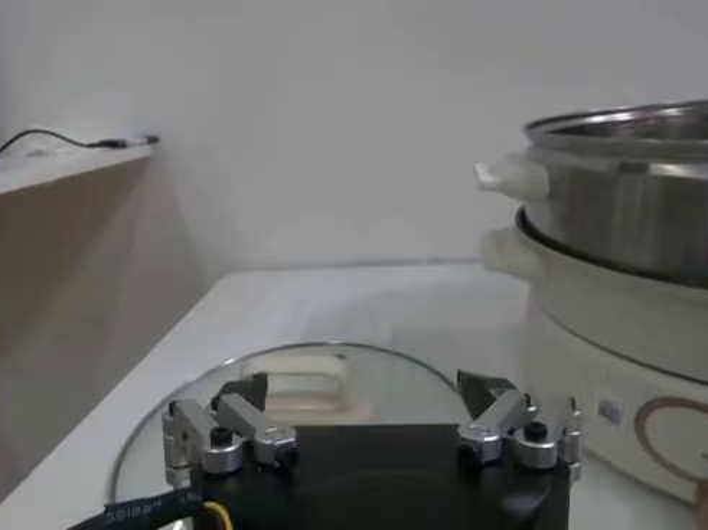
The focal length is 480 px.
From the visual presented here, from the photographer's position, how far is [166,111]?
696 millimetres

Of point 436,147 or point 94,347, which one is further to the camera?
point 94,347

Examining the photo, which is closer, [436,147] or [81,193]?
[436,147]

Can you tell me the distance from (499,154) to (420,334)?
0.974ft

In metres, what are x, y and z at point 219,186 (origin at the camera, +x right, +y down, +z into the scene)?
(-0.207, -0.121, 0.725)

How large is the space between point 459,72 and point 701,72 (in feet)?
0.969

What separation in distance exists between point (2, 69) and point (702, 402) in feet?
3.058

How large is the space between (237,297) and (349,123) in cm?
29.3

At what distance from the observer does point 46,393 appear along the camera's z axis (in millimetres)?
899

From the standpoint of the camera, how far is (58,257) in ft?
2.603

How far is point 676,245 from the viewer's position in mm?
251

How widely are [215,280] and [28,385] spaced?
47.4 cm

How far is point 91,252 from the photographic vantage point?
784 millimetres

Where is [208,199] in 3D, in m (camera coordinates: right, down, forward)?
(-0.228, -0.102, 0.735)

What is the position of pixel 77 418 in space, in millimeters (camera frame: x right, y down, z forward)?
(-551, 305, 915)

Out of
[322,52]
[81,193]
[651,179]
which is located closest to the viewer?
[651,179]

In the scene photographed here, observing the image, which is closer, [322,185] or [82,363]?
[322,185]

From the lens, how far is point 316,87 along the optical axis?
66.1 centimetres

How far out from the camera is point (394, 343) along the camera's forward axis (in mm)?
514

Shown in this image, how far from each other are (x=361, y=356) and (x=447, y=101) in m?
0.374

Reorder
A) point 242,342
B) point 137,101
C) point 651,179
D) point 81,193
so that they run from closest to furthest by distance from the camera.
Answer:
point 651,179
point 242,342
point 137,101
point 81,193

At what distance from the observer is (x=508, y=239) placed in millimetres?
373

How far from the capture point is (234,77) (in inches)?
26.31
